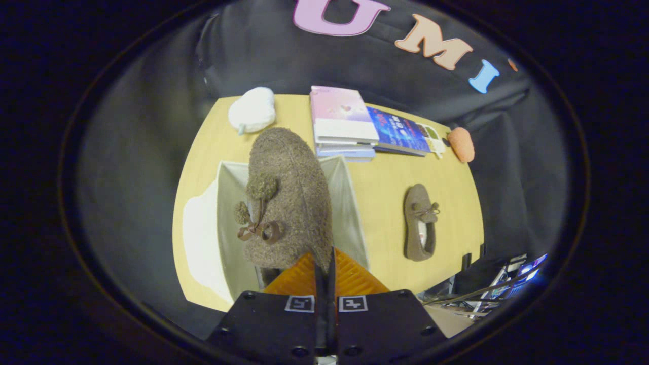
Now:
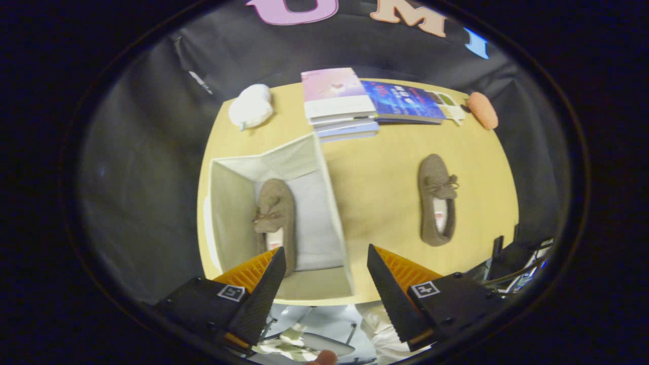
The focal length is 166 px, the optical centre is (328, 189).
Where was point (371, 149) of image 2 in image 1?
[365, 173]
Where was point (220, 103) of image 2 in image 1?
[214, 99]
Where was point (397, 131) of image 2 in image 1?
[389, 159]
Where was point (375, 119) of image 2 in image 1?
[373, 147]
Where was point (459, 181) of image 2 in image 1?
[440, 208]
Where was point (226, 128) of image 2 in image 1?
[218, 128]
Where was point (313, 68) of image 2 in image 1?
[321, 83]
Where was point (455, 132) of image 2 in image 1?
[436, 164]
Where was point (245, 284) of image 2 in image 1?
on the gripper
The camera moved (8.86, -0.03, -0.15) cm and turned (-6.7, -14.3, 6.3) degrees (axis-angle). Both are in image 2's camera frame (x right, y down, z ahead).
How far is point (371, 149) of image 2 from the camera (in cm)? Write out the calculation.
Same point in image 1: (365, 173)
Lens distortion: too large to triangulate
Estimated depth ≈ 39.5 cm
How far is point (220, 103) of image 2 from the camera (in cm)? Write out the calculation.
Same point in image 1: (214, 99)
Lens distortion: too large to triangulate
Estimated depth ≈ 56.4 cm
